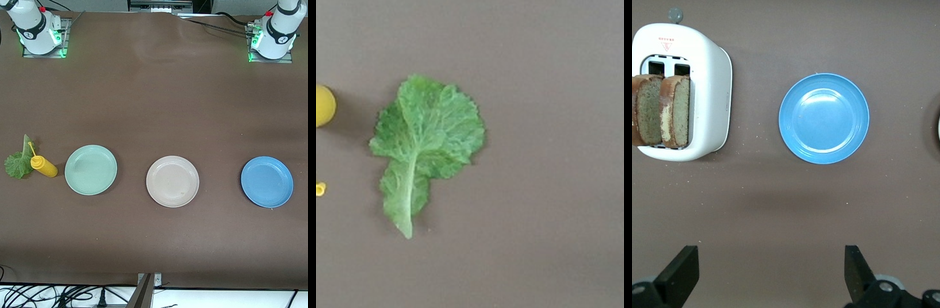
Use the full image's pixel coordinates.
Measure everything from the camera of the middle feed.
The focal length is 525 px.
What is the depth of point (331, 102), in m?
0.57
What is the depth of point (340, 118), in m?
0.59
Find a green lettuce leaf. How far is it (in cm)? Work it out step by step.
Position in the image: (426, 142)
Endpoints: (382, 190), (460, 91)
Span in the image = sqrt((460 - 382)^2 + (190 - 91)^2) = 126 px
Physical span: about 14.2 cm
Depth = focal length * physical span / span in the image = 525 * 14.2 / 126 = 59.2 cm
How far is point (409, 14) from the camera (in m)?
0.57
